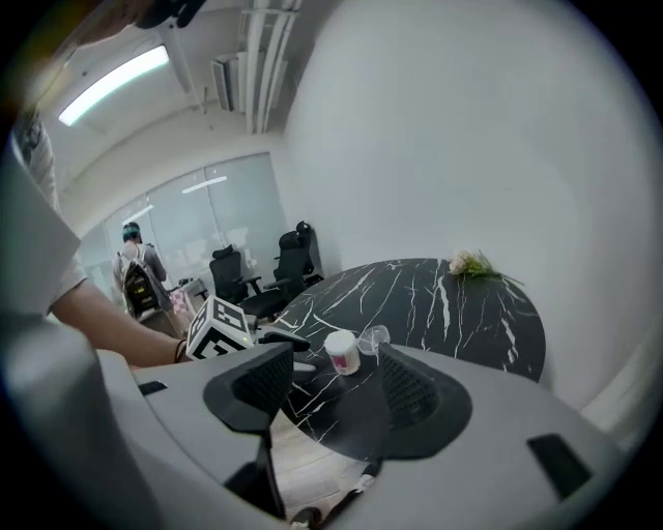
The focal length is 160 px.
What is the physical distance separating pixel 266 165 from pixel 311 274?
6.947ft

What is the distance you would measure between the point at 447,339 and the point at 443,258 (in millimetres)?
503

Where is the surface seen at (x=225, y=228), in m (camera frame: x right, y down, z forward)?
(-1.799, -0.655, 2.195)

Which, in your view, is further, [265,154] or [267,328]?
[265,154]

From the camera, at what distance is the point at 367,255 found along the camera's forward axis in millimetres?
1248

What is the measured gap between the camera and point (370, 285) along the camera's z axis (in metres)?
0.607

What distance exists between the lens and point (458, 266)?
480 millimetres

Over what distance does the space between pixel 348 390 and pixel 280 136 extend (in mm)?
3415

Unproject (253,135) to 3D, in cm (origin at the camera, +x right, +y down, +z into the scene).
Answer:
(-143.4, -230.7, 203.6)

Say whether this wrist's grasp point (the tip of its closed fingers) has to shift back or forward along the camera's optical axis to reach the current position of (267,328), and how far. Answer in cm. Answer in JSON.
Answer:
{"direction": "forward", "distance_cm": 16.7}

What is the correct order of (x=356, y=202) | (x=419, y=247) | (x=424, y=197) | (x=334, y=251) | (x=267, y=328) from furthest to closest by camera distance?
(x=334, y=251) → (x=356, y=202) → (x=419, y=247) → (x=424, y=197) → (x=267, y=328)

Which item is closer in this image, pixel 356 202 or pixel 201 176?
pixel 356 202

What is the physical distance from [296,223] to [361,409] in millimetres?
2733

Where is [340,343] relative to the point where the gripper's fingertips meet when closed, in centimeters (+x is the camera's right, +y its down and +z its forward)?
(1.4, 7.7, 15.2)

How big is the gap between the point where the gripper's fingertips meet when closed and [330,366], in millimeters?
243

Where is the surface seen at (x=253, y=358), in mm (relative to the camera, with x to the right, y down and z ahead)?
(-40, 43, 65)

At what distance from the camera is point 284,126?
2067 millimetres

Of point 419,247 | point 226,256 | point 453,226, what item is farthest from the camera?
point 226,256

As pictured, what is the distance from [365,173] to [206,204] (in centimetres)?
254.1

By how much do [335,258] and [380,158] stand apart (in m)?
1.251

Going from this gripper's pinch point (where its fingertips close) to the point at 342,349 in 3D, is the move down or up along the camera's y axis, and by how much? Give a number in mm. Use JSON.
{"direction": "down", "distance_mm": 83}

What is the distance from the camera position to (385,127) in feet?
2.116

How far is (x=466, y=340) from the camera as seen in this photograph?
0.251m

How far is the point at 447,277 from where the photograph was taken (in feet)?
1.637

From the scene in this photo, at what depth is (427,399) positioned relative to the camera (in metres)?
0.050

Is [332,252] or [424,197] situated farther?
[332,252]

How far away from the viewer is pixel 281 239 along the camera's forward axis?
1715mm
